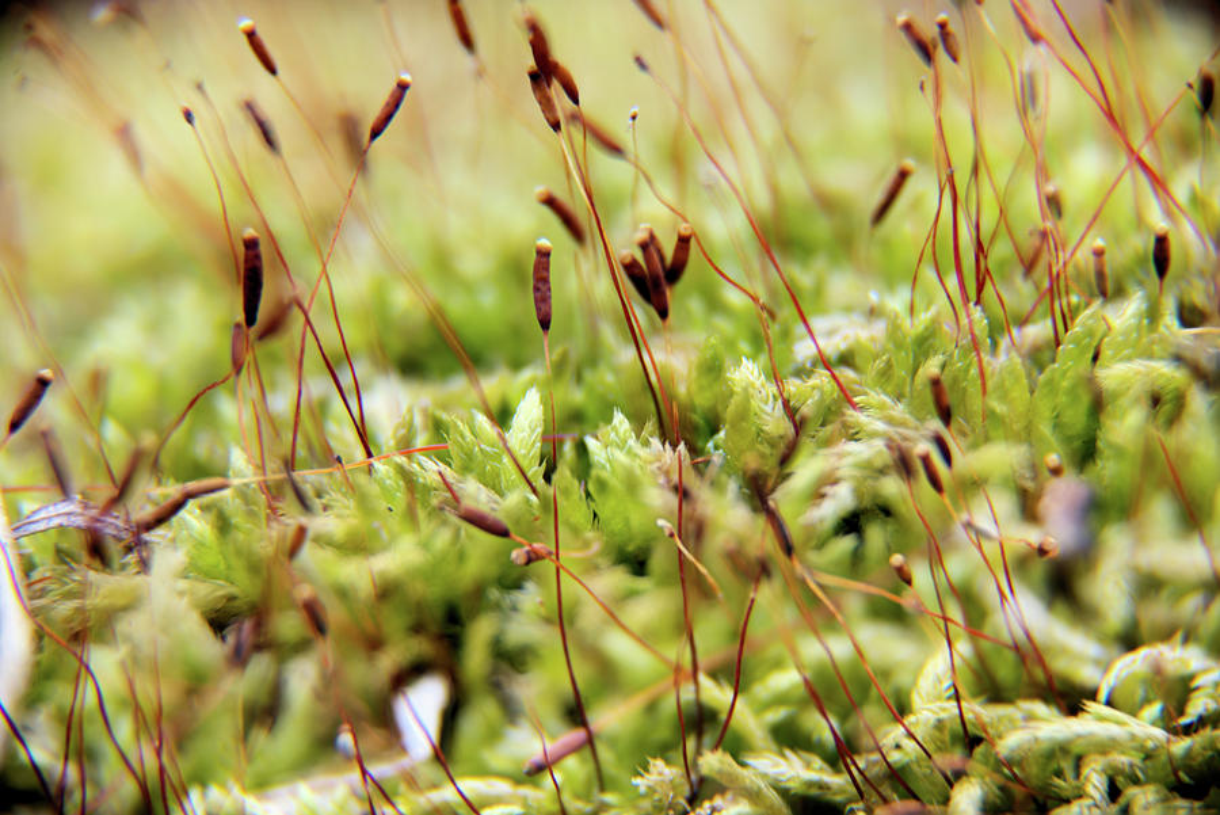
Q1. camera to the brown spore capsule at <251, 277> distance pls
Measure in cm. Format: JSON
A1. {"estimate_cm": 3.0}

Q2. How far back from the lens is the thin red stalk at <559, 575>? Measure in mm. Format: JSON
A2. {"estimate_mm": 28}

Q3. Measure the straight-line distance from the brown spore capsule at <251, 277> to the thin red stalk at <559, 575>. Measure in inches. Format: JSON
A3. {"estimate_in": 0.5}

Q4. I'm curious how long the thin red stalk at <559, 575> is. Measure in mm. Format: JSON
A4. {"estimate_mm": 13}

